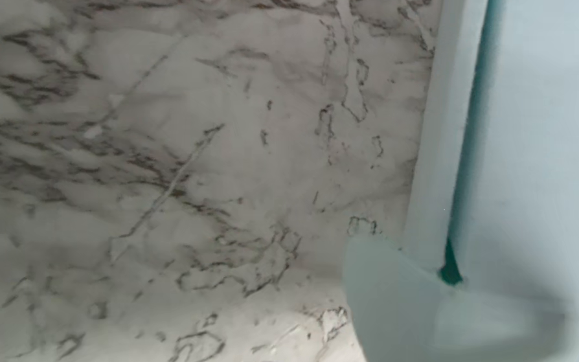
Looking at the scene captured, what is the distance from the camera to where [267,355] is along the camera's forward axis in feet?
0.481

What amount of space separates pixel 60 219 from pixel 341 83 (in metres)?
0.084

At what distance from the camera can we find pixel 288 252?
5.64 inches

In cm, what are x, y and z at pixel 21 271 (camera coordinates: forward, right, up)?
(15.0, -6.7, -2.1)

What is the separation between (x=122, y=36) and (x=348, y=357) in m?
0.111

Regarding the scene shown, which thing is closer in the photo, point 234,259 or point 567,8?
point 567,8

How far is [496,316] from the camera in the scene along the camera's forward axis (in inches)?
3.69

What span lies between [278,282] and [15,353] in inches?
2.69

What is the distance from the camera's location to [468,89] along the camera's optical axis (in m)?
0.093

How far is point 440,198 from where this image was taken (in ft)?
0.315

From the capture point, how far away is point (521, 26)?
8.9 cm

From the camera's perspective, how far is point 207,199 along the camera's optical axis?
0.472 ft

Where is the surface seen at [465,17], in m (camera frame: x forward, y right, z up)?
(0.093, 0.041, 0.036)

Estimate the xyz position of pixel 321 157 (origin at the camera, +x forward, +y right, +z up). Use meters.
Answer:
(0.140, 0.011, 0.007)

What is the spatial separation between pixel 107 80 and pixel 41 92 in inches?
0.62

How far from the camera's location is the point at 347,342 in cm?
14.4

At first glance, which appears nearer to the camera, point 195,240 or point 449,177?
point 449,177

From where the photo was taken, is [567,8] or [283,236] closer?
[567,8]

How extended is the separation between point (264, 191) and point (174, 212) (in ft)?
0.083

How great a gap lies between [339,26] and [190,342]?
99 mm

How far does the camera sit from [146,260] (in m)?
0.147
